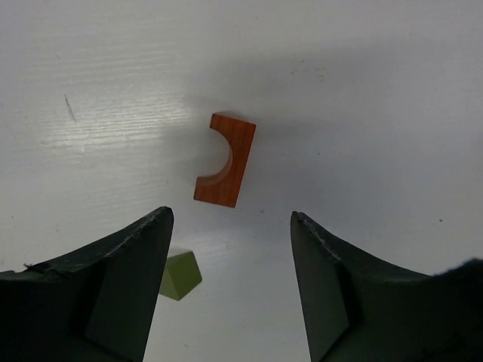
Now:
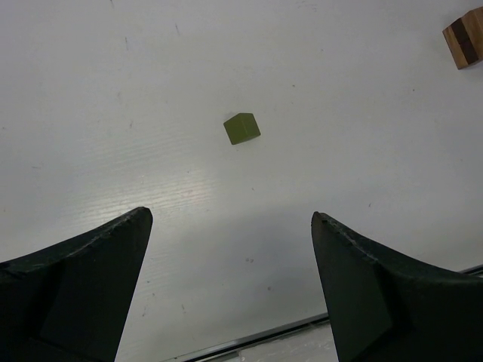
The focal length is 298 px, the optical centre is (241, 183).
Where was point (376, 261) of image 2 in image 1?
on the gripper
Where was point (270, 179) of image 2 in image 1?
[210, 336]
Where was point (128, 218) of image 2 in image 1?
on the gripper
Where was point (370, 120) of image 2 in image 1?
hidden
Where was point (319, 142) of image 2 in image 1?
[286, 291]
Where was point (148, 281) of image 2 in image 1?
out of view
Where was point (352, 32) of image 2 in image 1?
[376, 125]
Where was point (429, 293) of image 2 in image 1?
on the gripper
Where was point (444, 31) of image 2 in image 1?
out of view
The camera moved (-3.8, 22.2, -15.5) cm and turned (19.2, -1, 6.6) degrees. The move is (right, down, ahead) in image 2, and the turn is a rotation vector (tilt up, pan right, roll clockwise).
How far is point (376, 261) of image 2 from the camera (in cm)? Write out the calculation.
Same point in image 1: it moves with the camera, so can't triangulate
Depth by eye ≈ 8.3 cm
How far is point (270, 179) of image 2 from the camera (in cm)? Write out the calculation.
Same point in image 1: (210, 336)
Lens distortion: small
Corrected for the turn = (210, 336) rotated by (-19.2, 1, -6.6) degrees = (237, 499)
Shift in y = 499 − 179 = 320 px
Pixels from centre = 499 − 183 = 316 px
Depth = (focal length × move down − pixels from centre × move ahead) / shift = (298 × 22.2 − 316 × (-15.5)) / 320 = (6615.6 − (-4898)) / 320 = 11513.6 / 320 = 36.0 cm
